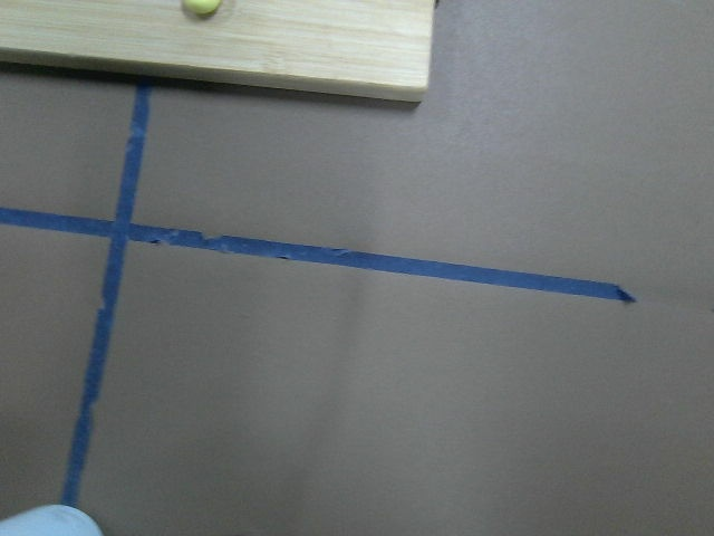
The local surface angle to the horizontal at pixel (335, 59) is 0 degrees.
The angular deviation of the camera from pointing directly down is 7 degrees.
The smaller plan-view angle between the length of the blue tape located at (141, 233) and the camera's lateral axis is 7 degrees.
